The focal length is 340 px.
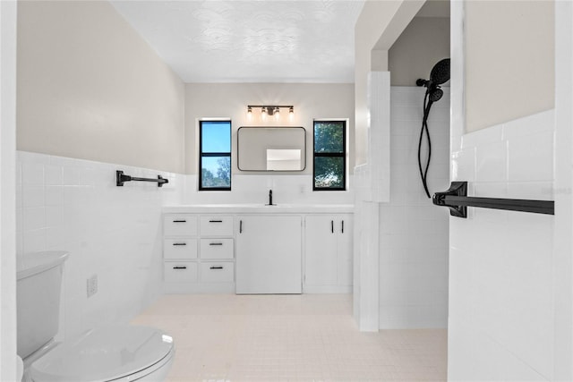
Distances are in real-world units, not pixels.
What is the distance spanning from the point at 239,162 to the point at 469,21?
11.0 ft

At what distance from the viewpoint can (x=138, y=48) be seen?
2.91 m

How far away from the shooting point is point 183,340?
235 centimetres

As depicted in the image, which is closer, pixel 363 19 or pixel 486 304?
pixel 486 304

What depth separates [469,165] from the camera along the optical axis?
90 cm

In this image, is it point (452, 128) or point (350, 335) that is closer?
point (452, 128)

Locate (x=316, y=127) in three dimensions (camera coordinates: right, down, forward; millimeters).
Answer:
(362, -766, 4156)

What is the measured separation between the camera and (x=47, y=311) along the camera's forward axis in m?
1.44

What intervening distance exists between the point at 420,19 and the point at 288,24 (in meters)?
0.99

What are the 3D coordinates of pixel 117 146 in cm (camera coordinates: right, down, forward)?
(-125, -33, 255)

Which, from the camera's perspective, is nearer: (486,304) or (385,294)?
(486,304)

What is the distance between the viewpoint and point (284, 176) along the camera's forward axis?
13.6 ft

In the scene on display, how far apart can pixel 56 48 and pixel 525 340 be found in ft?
7.74

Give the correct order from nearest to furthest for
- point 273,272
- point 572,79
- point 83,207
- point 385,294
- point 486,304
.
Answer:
point 572,79 → point 486,304 → point 83,207 → point 385,294 → point 273,272

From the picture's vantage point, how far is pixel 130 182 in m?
2.73

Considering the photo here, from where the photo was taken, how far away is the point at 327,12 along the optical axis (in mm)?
2578

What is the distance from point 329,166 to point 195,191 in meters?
1.65

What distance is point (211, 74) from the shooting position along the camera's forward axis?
3883mm

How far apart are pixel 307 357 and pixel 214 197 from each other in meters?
2.46

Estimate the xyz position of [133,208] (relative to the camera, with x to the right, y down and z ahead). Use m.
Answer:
(-1.23, 0.14, 2.79)

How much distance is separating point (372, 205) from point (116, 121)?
1978mm

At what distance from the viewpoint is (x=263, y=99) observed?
13.5 ft

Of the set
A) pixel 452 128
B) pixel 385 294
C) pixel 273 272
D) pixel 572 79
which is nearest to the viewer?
pixel 572 79
